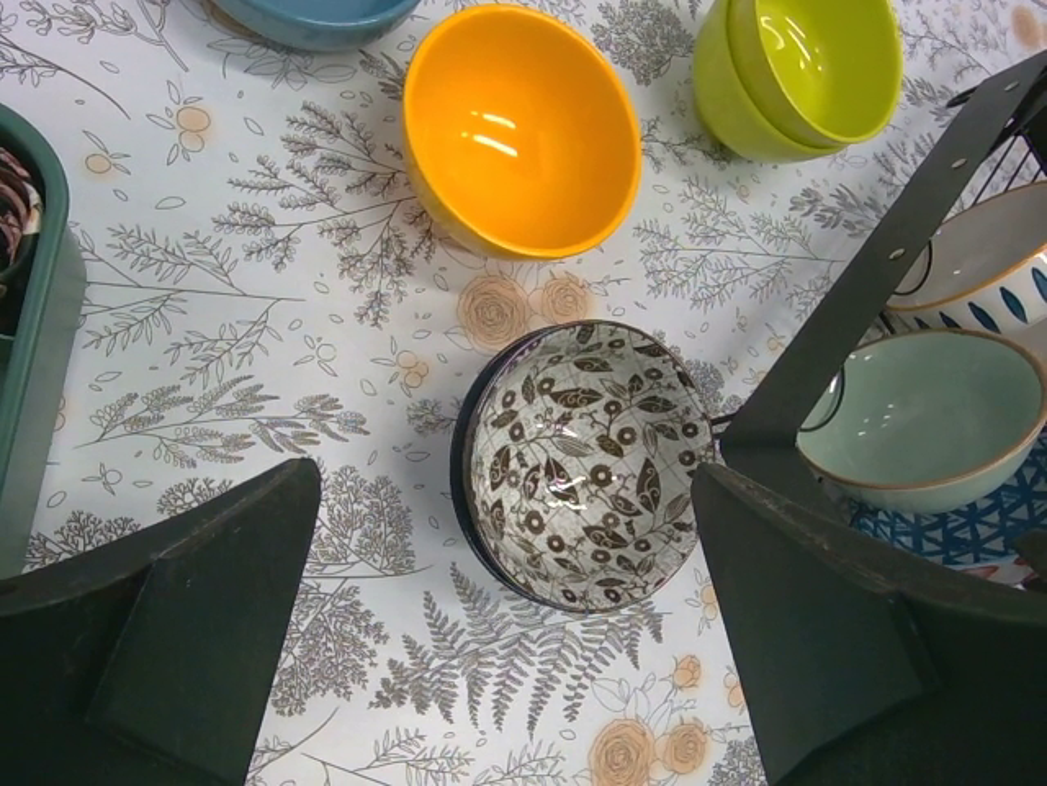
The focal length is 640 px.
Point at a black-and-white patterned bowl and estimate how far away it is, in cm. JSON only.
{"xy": [581, 464], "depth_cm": 30.6}
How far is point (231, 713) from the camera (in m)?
0.105
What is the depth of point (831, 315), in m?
0.356
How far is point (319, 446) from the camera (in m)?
0.282
